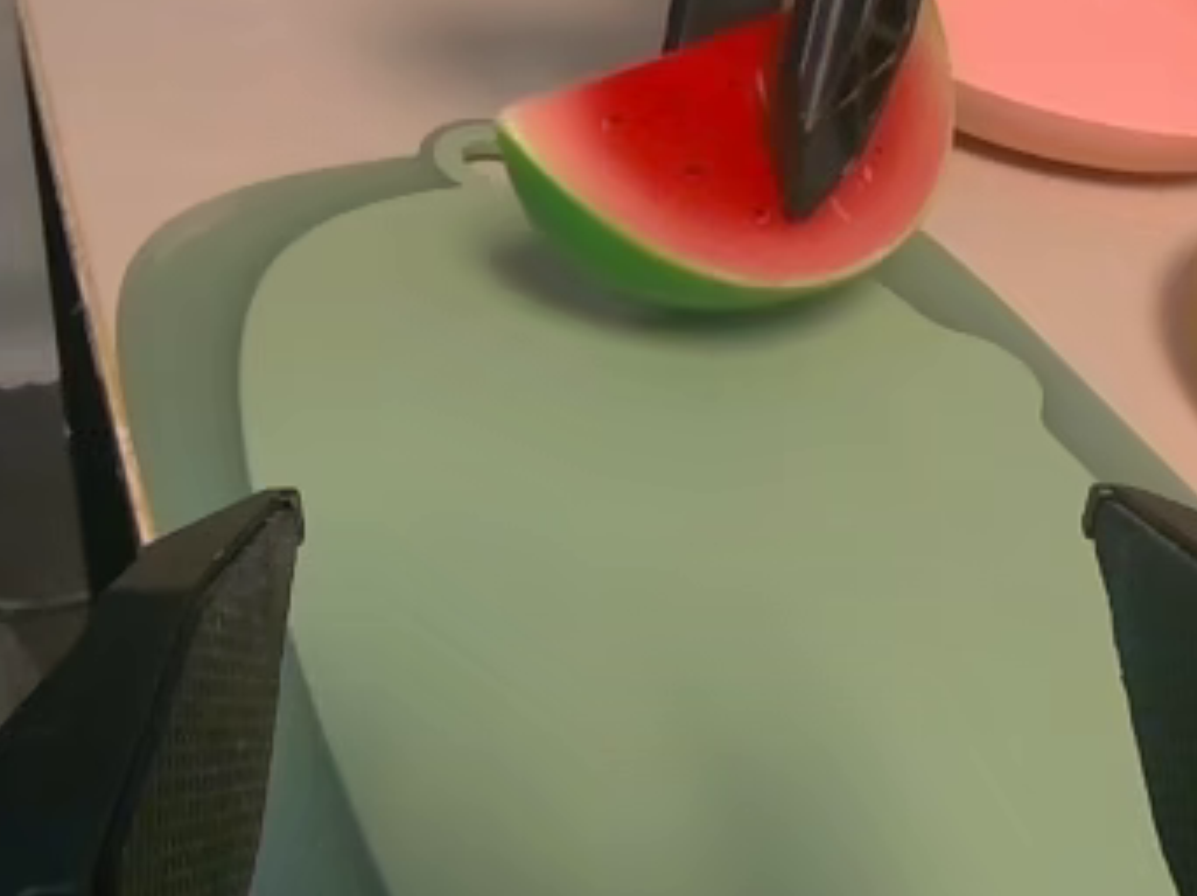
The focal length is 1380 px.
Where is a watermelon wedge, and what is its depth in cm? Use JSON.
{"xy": [638, 166], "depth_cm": 30.4}
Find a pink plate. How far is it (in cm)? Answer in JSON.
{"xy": [1118, 54], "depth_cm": 47.0}
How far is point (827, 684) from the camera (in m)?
0.258
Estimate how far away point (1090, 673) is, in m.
0.269
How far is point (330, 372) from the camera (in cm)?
30.0
